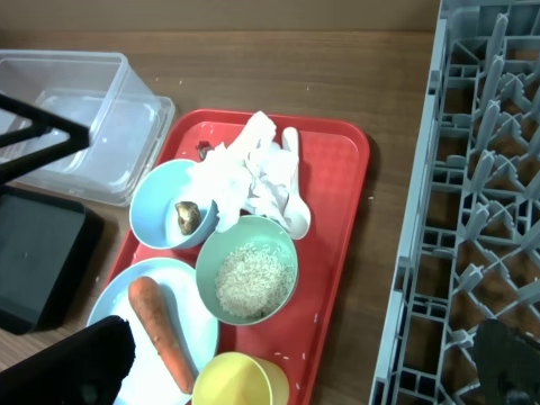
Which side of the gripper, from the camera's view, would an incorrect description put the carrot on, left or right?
Right
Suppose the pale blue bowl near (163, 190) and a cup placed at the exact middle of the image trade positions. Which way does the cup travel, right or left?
Left
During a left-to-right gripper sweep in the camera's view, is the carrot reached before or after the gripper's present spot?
Before
